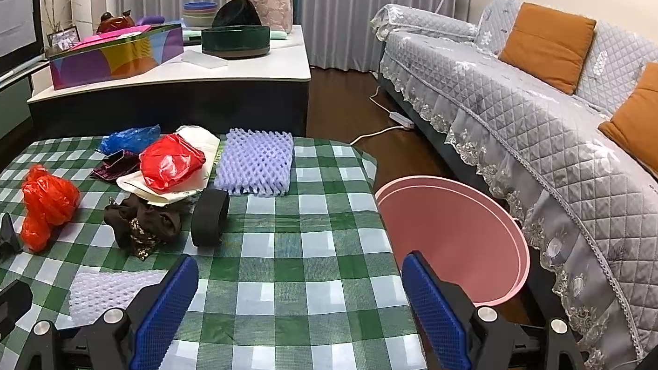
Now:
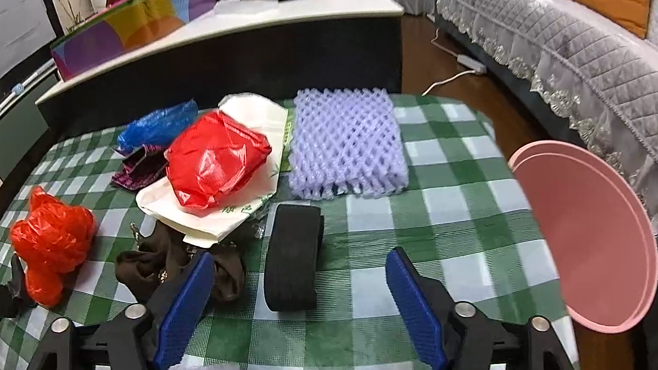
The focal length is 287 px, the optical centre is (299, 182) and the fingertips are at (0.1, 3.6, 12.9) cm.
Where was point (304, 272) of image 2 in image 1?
[214, 223]
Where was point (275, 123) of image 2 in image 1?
[210, 146]
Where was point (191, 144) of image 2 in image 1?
[157, 151]
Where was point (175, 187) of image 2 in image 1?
[144, 174]
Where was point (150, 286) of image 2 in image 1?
[126, 225]
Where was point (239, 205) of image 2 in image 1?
[182, 191]
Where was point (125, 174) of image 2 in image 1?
[103, 169]
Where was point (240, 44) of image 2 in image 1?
[196, 89]
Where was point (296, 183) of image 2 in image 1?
[218, 183]
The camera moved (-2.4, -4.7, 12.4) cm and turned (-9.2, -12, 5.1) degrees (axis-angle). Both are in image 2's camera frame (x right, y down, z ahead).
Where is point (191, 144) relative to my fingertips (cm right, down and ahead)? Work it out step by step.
Same point in image 1: (157, 151)
Lens distortion: too large to triangulate
Depth ≈ 19.6 cm
Right of the camera ≈ -7.8 cm
Down from the camera ≈ -2.7 cm
Offset = (right, down, depth) − fingertips = (-7.8, -2.7, 19.6) − (0.1, 3.6, 12.9) = (-7.9, -6.3, 6.7) cm
Between the fingers? no
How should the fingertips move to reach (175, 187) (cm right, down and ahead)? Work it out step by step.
Same point in image 1: (144, 174)
Lens distortion: large, but it has little effect on this depth
Without the rotation = (144, 174) rotated by (9.2, 12, -5.1) degrees = (211, 140)
Disparity in y = 140 − 187 = -47 px
Pixels from centre = 140 − 182 = -42 px
Depth = (focal length × move down − pixels from centre × move ahead) / disparity = (287 × (-4.7) − (-42) × 12.4) / (-47) = (-1348.9 − (-520.8)) / (-47) = -828.1 / (-47) = 17.6 cm
Right of the camera ≈ -8.1 cm
Down from the camera ≈ 0.3 cm
Offset = (right, down, depth) − fingertips = (-8.1, 0.3, 17.6) − (0.1, 3.6, 12.9) = (-8.2, -3.3, 4.7) cm
Between the fingers? no
